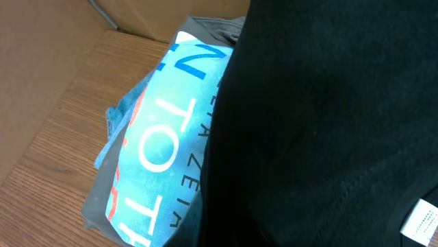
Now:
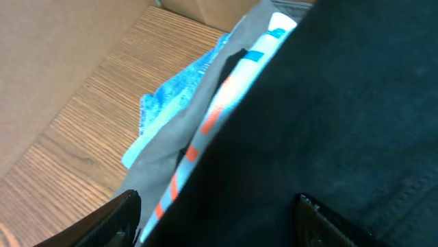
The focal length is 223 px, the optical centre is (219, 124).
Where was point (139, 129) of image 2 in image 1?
[108, 137]
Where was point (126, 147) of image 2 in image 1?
[97, 154]
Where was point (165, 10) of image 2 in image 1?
[120, 32]
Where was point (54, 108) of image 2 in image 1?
[31, 132]
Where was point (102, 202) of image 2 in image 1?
[83, 203]
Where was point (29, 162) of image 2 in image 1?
[14, 182]
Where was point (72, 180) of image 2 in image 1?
[55, 190]
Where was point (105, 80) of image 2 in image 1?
[74, 101]
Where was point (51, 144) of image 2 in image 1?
[33, 163]
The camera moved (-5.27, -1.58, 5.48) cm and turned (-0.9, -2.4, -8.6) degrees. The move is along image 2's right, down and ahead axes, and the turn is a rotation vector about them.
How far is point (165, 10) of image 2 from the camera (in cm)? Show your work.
Match in image 1: (120, 32)
Lens distortion: small
With the camera's turn undone = (120, 32) rotated by (0.9, 2.4, 8.6) degrees = (145, 16)
Shift in x = 145 − 165 = -20 px
Pixels from centre = 145 − 219 = -74 px
Depth = (focal length × move right − pixels from centre × move ahead) ÷ shift = (223 × (-5.27) − (-74) × 5.48) ÷ (-20) = (-1175.21 − (-405.52)) ÷ (-20) = -769.69 ÷ (-20) = 38.5 cm
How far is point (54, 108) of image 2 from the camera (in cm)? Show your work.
Match in image 1: (31, 132)
Lens distortion: small
With the camera's turn undone = (31, 132) rotated by (0.9, 2.4, 8.6) degrees = (47, 102)
Shift in x = 47 − 54 = -7 px, too small to triangulate
Estimated depth ≈ 32.6 cm
